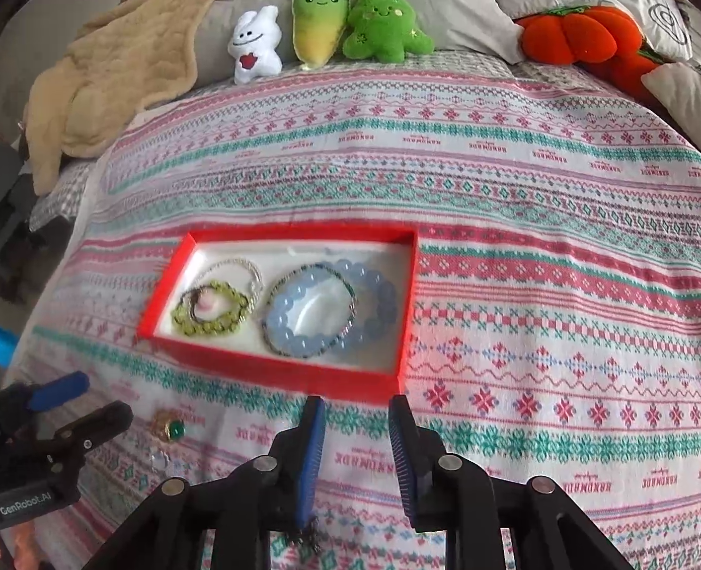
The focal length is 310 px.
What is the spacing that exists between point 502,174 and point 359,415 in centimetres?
25.1

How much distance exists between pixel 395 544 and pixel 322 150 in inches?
13.72

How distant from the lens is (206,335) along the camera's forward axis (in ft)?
0.599

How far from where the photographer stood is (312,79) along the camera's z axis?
0.373 metres

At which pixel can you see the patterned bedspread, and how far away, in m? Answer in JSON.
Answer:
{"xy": [558, 284], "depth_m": 0.184}

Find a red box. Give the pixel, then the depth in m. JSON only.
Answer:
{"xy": [276, 365], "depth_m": 0.151}

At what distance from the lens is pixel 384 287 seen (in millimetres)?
172

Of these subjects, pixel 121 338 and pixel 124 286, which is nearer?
pixel 121 338

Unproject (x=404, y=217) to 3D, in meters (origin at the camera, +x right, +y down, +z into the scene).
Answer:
(0.042, -0.053, 0.235)

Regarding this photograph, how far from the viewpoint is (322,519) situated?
0.140m

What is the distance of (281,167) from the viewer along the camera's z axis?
0.292 metres

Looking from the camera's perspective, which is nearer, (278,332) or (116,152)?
(278,332)

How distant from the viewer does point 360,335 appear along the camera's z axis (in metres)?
0.161

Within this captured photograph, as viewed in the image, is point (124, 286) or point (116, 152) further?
point (116, 152)

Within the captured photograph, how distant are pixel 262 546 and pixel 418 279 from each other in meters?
0.195

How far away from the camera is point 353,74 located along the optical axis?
36.2cm

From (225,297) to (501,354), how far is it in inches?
7.20

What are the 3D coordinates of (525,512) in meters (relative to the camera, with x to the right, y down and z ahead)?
(0.044, 0.055, 0.052)

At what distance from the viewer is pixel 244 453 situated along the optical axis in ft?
0.557
